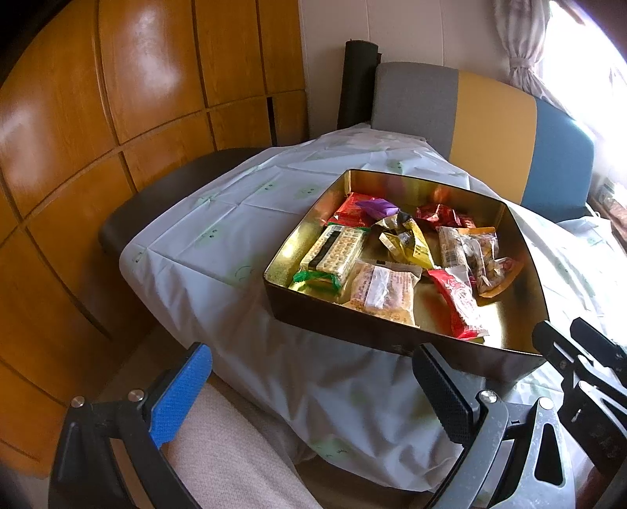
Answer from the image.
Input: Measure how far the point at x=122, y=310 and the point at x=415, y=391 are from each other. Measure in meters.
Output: 0.89 m
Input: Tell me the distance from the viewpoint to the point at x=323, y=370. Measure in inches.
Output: 7 in
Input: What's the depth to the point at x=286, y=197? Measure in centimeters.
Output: 41 cm
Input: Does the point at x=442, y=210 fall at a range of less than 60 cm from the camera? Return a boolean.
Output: true
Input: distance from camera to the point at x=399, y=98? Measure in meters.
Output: 0.79 m
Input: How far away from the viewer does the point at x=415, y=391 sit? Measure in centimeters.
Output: 16 cm
